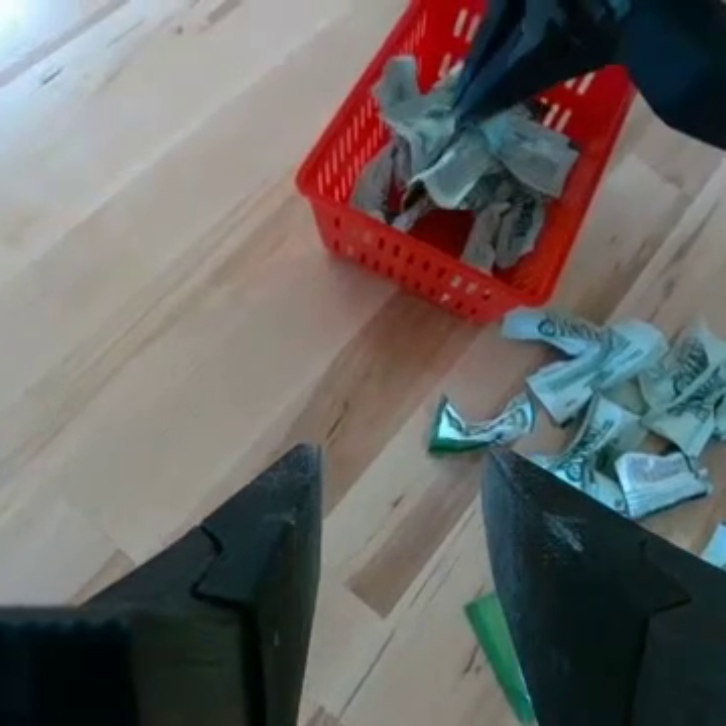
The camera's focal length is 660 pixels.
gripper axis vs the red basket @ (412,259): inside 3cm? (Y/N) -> Y.
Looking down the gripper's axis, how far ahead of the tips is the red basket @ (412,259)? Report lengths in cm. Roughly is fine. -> 19cm along the approach axis.
